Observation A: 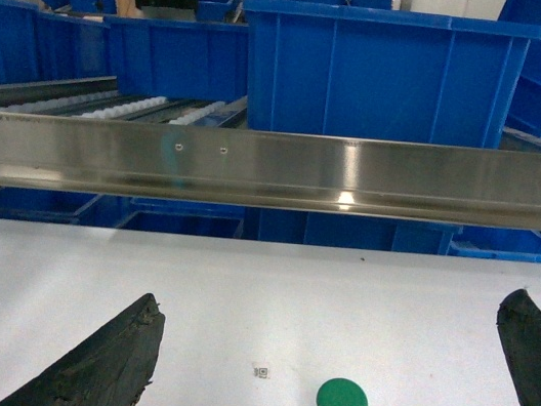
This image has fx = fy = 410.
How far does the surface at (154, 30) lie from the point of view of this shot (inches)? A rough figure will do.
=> About 38 in.
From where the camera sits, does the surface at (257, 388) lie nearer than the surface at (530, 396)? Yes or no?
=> No
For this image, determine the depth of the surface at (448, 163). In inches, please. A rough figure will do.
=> About 17 in from the camera.
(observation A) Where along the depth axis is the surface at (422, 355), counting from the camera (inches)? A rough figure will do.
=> 17 in or so.
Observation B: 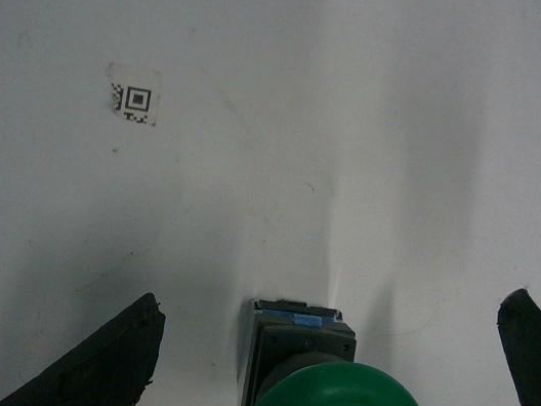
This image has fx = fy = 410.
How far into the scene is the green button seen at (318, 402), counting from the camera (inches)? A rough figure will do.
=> Approximately 3 in.
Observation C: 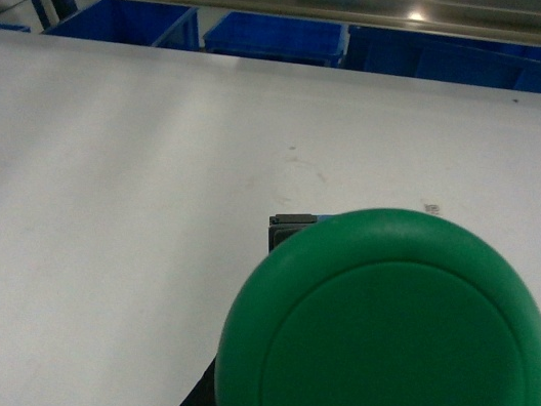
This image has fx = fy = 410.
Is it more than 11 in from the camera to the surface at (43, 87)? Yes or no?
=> Yes
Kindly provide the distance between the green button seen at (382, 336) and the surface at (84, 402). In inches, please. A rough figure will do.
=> Around 11 in.
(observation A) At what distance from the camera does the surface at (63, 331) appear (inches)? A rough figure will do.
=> Estimated at 18 in.
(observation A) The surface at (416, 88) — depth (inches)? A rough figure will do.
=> Maybe 19 in.
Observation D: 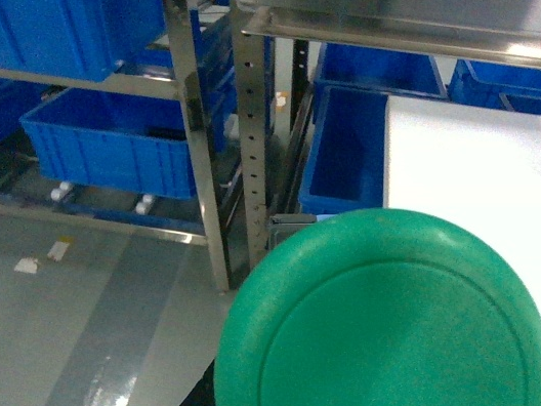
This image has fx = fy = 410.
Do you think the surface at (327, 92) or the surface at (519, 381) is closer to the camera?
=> The closer one is the surface at (519, 381).
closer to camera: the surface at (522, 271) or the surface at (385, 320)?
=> the surface at (385, 320)
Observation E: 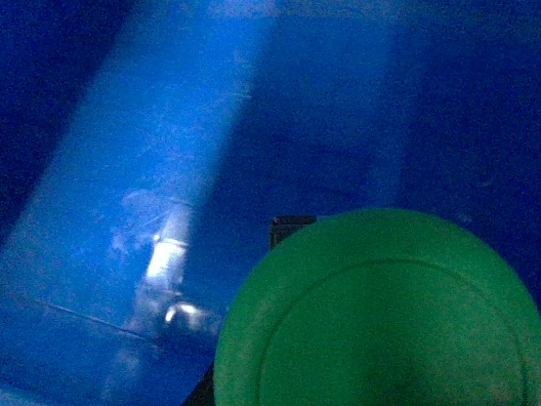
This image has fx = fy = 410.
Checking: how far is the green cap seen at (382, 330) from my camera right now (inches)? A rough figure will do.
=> Roughly 2 in.
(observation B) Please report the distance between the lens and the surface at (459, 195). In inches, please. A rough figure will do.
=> Looks like 6 in.
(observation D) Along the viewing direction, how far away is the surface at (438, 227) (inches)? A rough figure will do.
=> The camera is 3 in from the surface at (438, 227).
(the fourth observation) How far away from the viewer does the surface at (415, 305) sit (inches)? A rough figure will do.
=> Roughly 3 in from the viewpoint.
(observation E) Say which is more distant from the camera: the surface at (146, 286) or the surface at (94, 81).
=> The surface at (94, 81) is deeper.
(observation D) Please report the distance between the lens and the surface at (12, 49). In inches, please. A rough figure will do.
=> Depth: 25 in.
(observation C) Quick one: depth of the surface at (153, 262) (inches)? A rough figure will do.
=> Close to 14 in.
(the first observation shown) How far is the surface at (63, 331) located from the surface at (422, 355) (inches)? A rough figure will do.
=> 15 in or so.
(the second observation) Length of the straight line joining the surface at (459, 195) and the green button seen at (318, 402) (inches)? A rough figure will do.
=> It's about 4 in.
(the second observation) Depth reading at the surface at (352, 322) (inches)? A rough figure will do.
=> Somewhere near 6 in.
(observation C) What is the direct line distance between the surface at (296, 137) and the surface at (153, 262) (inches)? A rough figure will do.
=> My estimate is 8 in.
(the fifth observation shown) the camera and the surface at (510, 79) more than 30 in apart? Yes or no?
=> No
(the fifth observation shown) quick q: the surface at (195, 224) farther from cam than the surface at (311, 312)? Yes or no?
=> Yes
